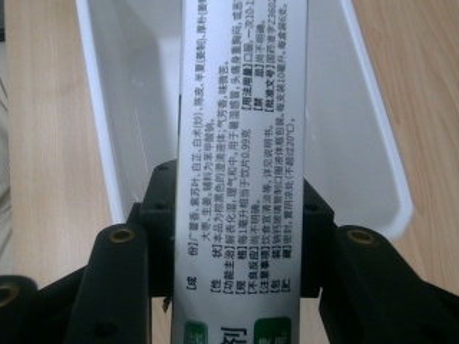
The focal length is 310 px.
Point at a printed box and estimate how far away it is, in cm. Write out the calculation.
Location: (240, 108)
Edges: (177, 170), (303, 173)
Size in the image = sqrt((303 - 177)**2 + (173 - 170)**2) = 126 px
Real size ~ 2.9 cm
Distance = focal length * real size / size in the image = 310 * 2.9 / 126 = 7.1 cm
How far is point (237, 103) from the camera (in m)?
0.07
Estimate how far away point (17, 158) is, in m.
0.32
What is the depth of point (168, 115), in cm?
32.5
